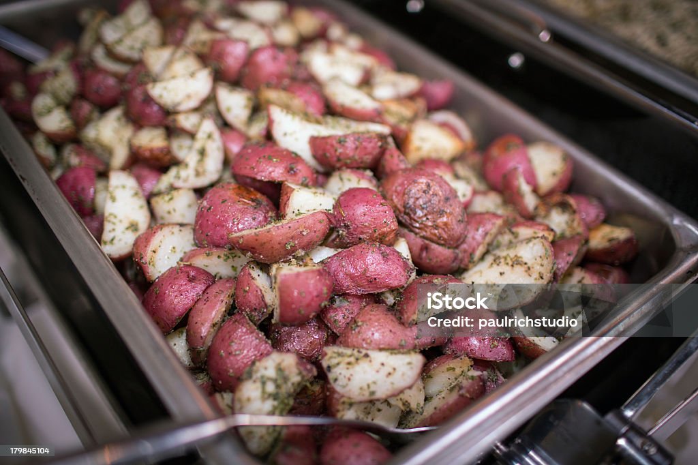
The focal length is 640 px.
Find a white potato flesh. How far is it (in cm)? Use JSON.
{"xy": [371, 372], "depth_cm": 31.6}
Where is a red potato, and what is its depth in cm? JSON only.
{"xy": [283, 237], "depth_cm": 33.4}
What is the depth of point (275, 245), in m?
0.334
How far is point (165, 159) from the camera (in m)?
0.430
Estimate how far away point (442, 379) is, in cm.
34.0
